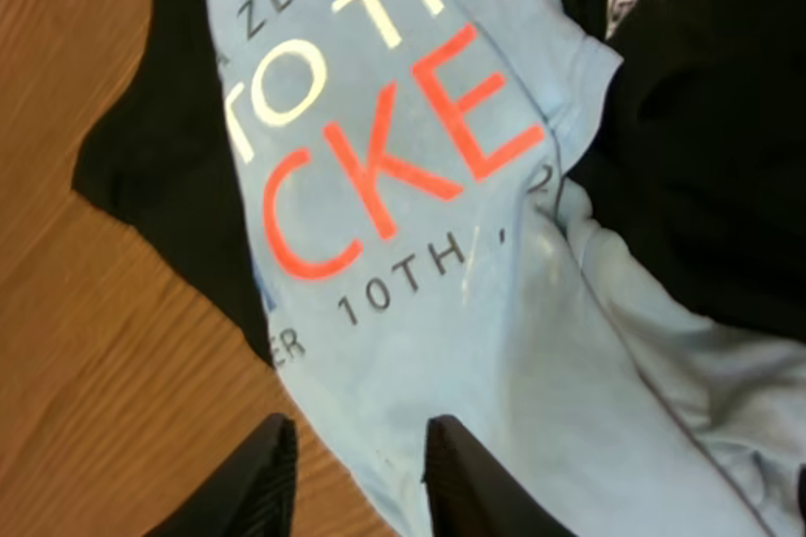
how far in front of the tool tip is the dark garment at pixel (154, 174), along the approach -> 8.2 in
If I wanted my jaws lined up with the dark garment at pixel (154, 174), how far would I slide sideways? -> 4.6 in to the left
